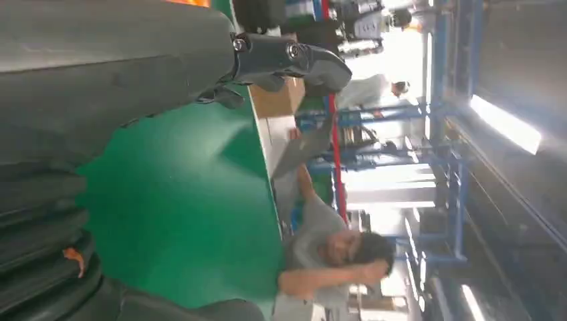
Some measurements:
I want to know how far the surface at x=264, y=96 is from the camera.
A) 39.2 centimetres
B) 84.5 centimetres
B) 84.5 centimetres
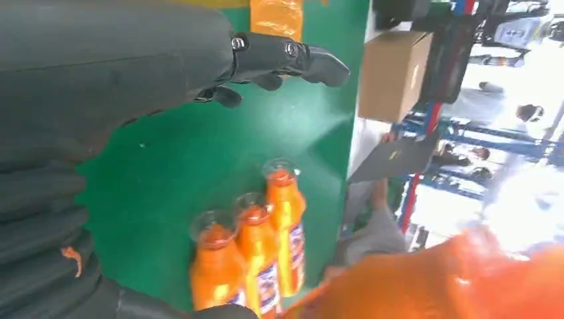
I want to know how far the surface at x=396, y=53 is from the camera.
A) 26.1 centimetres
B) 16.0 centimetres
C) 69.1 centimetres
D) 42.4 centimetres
C) 69.1 centimetres
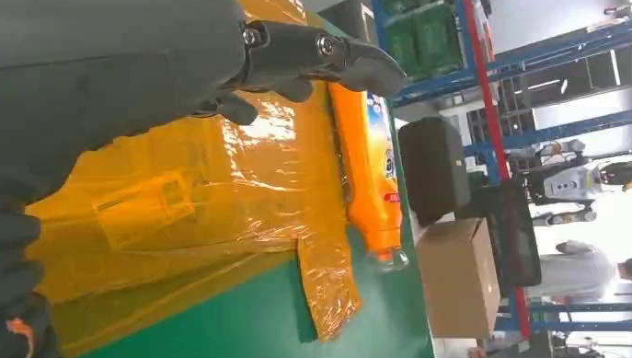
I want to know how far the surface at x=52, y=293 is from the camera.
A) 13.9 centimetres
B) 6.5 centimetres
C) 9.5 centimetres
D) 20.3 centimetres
D) 20.3 centimetres
